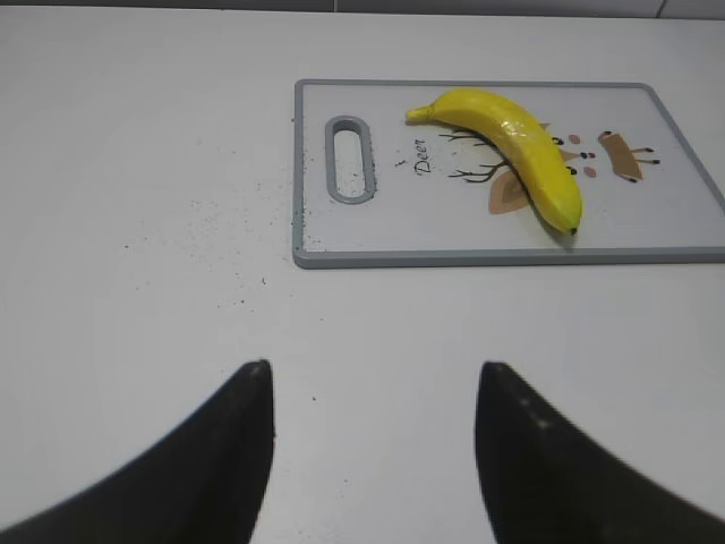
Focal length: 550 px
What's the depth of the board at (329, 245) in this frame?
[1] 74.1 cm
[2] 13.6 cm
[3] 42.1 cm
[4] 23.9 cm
[3]
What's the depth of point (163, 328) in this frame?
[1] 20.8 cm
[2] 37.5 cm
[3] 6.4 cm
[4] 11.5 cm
[2]
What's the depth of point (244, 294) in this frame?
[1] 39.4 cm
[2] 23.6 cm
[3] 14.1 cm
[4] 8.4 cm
[1]
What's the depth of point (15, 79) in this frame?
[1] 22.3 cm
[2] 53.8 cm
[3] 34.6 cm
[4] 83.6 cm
[2]
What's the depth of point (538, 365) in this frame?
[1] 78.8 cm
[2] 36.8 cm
[2]
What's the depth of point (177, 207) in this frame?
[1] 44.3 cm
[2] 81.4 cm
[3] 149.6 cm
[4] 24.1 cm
[1]
